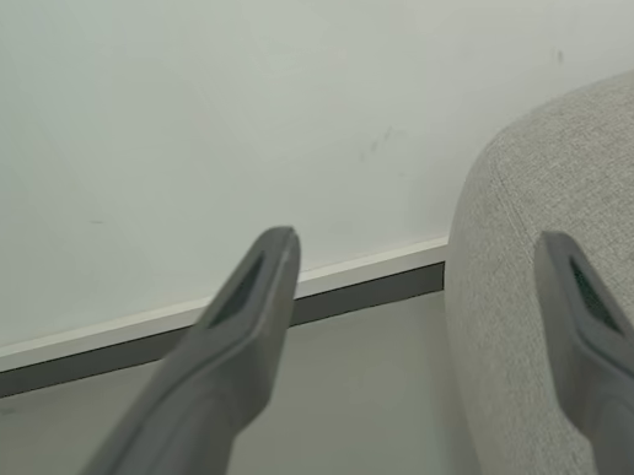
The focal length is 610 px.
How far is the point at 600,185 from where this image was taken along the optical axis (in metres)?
0.239

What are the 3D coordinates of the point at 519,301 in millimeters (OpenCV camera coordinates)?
(84, 27, 243)

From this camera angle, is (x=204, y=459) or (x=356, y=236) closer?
(x=204, y=459)

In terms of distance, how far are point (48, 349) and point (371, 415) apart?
37.0 cm

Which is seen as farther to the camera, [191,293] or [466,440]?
[191,293]

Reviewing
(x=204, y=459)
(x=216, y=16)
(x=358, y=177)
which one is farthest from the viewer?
(x=358, y=177)

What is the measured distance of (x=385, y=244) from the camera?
66.4cm

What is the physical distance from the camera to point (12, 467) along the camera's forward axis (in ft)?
2.221

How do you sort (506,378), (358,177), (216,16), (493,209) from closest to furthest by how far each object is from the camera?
(506,378) → (493,209) → (216,16) → (358,177)

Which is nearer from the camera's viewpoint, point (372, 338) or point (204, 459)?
point (204, 459)

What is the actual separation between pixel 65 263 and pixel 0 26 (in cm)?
24.4

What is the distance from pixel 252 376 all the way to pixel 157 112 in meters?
0.519

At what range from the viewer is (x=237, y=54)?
1.772 ft

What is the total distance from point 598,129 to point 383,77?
1.012 feet

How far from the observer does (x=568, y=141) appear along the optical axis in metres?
0.276

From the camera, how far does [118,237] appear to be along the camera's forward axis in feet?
2.143

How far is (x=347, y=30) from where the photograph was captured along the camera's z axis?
0.526 meters

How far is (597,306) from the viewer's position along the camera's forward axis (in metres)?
0.085

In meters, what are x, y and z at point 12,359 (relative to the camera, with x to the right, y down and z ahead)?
(-0.330, 0.132, 0.730)

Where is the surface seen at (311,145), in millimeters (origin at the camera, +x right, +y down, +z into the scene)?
(-5, -90, 592)

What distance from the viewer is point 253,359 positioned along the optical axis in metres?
0.089

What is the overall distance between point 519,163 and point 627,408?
0.777 ft

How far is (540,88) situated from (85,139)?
428 millimetres
